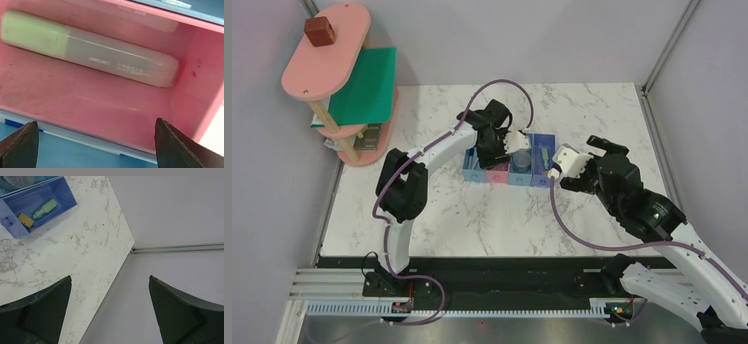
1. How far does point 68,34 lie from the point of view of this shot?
0.183 metres
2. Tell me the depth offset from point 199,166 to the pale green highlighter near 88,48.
0.098 metres
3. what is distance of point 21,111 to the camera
0.152 metres
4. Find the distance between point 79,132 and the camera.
0.151 metres
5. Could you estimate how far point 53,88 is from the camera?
0.172 metres
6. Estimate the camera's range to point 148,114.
0.171 metres
